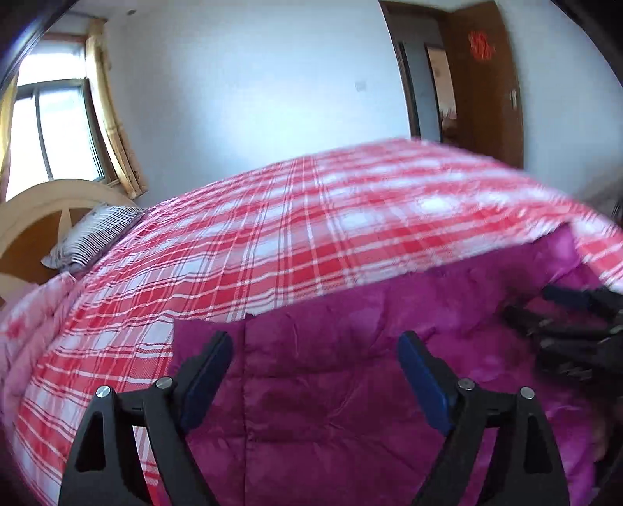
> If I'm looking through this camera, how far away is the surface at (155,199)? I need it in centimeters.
190cm
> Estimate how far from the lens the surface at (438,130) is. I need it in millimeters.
3282mm
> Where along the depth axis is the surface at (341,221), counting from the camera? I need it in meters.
0.42m
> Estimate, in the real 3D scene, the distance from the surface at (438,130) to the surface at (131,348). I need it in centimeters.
464cm
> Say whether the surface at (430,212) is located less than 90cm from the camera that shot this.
Yes
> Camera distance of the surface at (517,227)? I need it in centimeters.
29cm
